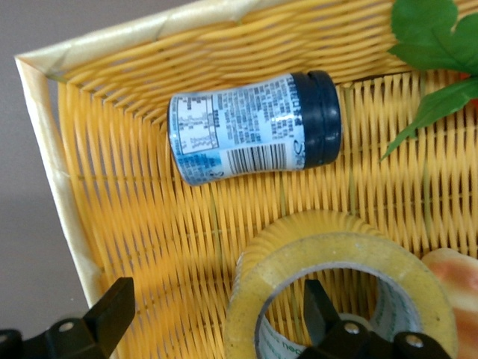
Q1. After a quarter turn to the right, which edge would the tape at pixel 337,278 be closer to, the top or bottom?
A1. bottom

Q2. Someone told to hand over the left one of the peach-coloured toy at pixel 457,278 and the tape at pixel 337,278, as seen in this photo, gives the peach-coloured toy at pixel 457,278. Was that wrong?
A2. yes

